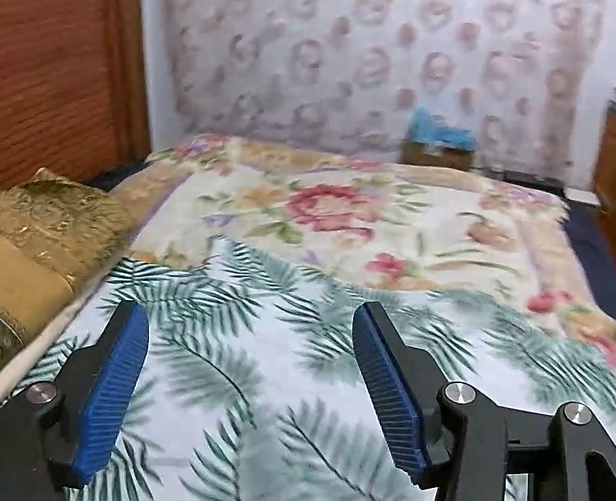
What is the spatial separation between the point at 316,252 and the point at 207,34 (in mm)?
1592

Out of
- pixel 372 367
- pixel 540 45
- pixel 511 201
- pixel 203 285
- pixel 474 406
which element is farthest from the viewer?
pixel 540 45

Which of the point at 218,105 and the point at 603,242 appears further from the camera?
the point at 218,105

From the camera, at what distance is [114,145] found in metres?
1.280

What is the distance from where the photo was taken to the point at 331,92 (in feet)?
6.559

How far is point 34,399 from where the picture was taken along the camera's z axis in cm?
6.8

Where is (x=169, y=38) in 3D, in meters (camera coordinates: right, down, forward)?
(-0.724, -1.128, 2.007)

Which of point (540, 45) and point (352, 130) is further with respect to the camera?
point (352, 130)

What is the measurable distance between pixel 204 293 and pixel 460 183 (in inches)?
45.95

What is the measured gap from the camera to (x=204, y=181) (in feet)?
3.952

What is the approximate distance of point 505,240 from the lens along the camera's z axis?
1.034 metres

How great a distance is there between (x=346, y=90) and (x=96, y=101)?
1229 mm

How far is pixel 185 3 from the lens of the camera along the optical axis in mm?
1887

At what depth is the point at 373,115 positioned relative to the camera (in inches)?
79.05

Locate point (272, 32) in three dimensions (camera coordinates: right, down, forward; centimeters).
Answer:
(-15.2, -105.5, 189.9)

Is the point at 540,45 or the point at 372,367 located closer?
the point at 372,367

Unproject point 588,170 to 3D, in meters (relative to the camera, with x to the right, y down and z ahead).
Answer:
(1.467, -0.355, 1.851)

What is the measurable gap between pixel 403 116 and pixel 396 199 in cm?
94.1

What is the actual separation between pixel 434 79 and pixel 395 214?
106.6cm

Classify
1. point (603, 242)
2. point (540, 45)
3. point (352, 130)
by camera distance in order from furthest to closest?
point (352, 130), point (540, 45), point (603, 242)

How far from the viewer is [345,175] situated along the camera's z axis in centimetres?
133.0

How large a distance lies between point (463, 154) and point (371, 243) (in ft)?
3.359

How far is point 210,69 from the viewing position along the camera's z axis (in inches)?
81.02
